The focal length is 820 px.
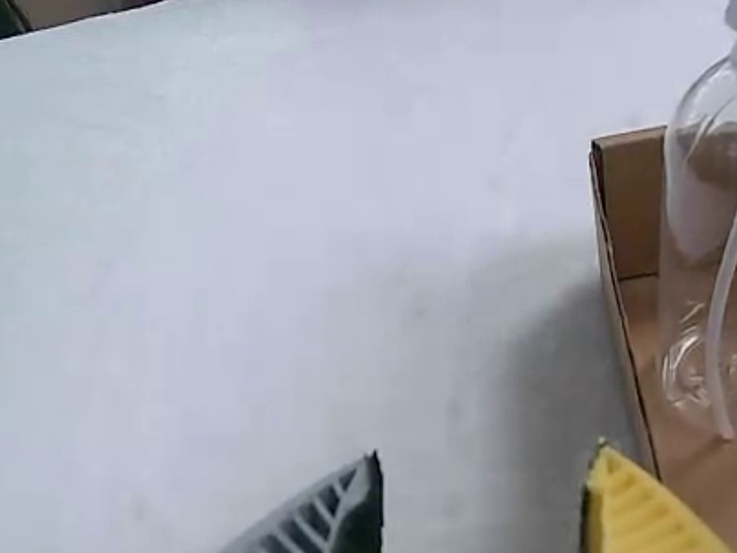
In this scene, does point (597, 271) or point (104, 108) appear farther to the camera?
point (104, 108)

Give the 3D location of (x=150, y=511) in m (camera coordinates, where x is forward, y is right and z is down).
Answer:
(0.303, -0.079, 0.085)

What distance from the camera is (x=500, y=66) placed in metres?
0.43

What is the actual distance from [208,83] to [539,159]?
0.712ft

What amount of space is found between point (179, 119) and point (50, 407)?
0.19 m

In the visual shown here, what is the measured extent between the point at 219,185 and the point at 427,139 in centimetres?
10.8

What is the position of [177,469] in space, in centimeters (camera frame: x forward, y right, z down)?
(31.3, -7.1, 7.3)

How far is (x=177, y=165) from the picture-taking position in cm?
45.0

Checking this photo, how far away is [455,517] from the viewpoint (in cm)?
26.9

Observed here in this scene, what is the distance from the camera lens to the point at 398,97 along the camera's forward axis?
439mm

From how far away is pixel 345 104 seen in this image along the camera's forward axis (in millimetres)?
448

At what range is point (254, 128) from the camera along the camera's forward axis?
1.490 feet

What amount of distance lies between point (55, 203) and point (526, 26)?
0.27 m

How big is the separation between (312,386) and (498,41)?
233mm

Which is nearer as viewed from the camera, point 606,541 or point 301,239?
point 606,541

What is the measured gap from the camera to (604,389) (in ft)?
0.94

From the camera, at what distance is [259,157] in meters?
0.44

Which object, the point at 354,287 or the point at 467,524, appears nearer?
the point at 467,524

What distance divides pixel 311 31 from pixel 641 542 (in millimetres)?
452

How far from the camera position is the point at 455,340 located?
0.32 m

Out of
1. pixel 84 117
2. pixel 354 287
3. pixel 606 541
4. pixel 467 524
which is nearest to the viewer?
pixel 606 541

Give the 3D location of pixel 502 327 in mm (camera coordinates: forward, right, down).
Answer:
(317, 52, 20)

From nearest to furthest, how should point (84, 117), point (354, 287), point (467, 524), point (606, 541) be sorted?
point (606, 541) → point (467, 524) → point (354, 287) → point (84, 117)
